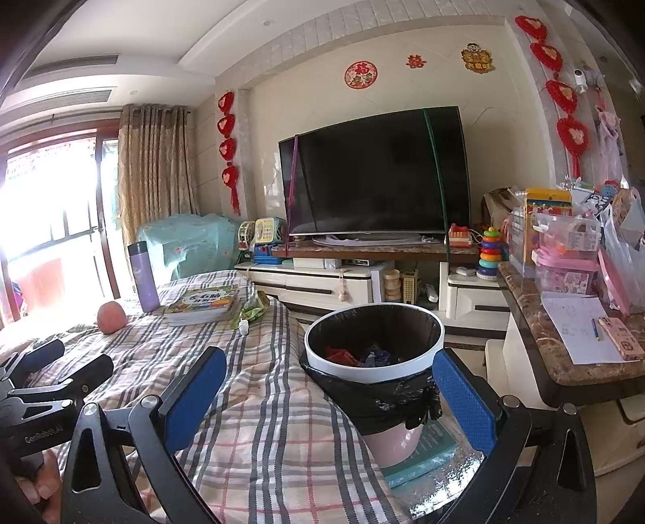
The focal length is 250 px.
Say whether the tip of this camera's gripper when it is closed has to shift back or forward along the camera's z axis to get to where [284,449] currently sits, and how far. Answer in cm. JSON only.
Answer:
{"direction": "forward", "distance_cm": 5.7}

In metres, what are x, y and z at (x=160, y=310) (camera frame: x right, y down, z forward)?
(-0.452, 0.092, 0.559)

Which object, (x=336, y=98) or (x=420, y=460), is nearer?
(x=420, y=460)

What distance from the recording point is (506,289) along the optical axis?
61.5 cm

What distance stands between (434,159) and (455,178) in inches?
5.76

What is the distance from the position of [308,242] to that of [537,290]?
1.41 m

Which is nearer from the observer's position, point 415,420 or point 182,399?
point 182,399

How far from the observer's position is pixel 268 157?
1908 millimetres

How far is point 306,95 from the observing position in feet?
5.10

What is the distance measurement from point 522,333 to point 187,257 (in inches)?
78.33

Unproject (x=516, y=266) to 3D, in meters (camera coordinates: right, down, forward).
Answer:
(0.626, -0.033, 0.650)

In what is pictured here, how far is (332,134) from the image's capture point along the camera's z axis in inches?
53.26

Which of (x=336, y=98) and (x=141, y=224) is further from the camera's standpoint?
(x=141, y=224)

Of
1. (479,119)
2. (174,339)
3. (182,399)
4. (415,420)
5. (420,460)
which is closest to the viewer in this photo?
(182,399)

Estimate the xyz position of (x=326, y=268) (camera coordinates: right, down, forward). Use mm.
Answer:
(-7, -51, 1507)

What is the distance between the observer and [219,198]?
2345mm

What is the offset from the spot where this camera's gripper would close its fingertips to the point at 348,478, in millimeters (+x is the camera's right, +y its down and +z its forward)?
(16, 129, 24)

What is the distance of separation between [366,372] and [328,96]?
187.3 centimetres

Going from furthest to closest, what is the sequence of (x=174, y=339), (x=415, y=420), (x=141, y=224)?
(x=141, y=224) > (x=174, y=339) > (x=415, y=420)

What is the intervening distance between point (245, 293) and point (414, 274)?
36.80 inches

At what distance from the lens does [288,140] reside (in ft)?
4.97

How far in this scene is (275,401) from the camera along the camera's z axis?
0.824ft

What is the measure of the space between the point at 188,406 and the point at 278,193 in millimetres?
2056

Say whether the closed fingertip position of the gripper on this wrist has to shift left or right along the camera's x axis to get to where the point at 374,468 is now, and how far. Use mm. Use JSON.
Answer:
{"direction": "right", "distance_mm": 40}

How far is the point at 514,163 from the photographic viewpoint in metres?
1.01

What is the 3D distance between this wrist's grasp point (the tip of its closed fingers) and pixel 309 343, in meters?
0.22

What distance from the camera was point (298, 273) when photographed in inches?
61.28
